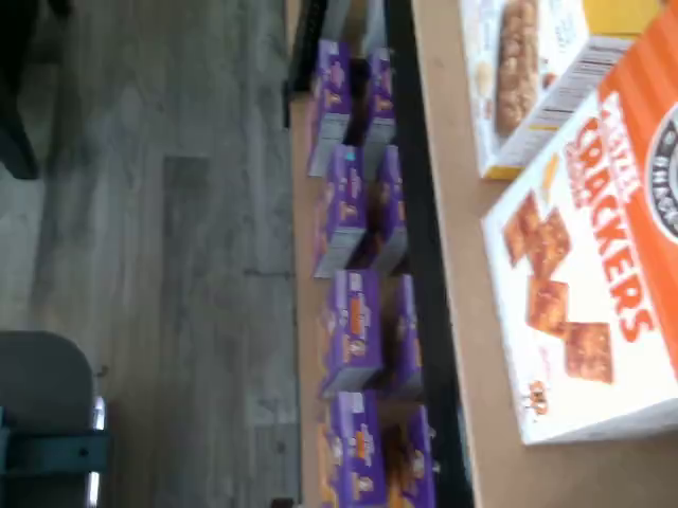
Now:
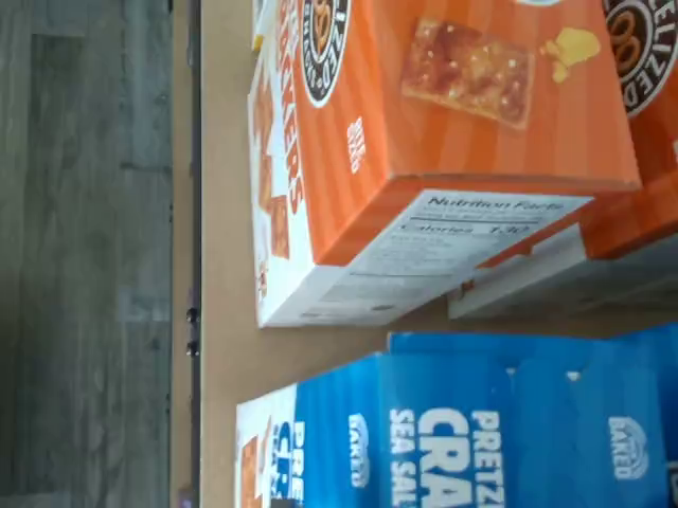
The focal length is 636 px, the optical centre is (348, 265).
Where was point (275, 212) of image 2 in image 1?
[577, 335]
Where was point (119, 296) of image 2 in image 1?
[246, 400]
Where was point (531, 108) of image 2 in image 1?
out of view
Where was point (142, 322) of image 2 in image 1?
[268, 424]
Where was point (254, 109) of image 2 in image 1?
[509, 235]
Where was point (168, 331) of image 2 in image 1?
[296, 433]
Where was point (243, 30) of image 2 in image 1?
[470, 161]
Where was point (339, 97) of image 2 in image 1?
out of view
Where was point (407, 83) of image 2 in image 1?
out of view
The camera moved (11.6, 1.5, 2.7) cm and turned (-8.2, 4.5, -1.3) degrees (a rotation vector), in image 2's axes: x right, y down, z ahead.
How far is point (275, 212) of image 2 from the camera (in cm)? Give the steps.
Match in image 1: (577, 335)
Lens distortion: small
Corrected for the turn = (577, 335) rotated by (8.2, -4.5, 1.3) degrees = (520, 248)
Shift in x = 520 − 275 = 245 px
Pixels from centre = 520 − 348 = 172 px
Depth = (focal length × move right − pixels from centre × move ahead) / shift = (636 × 11.6 − 172 × 2.7) / 245 = (7377.6 − 464.4) / 245 = 6913.2 / 245 = 28.2 cm
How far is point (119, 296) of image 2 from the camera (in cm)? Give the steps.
Match in image 1: (246, 400)
Lens distortion: small
Corrected for the turn = (246, 400) rotated by (8.2, -4.5, 1.3) degrees = (194, 306)
Shift in x = 194 − 119 = 75 px
Pixels from centre = 194 − 348 = -154 px
Depth = (focal length × move right − pixels from centre × move ahead) / shift = (636 × 11.6 − (-154) × 2.7) / 75 = (7377.6 − (-415.8)) / 75 = 7793.4 / 75 = 103.9 cm
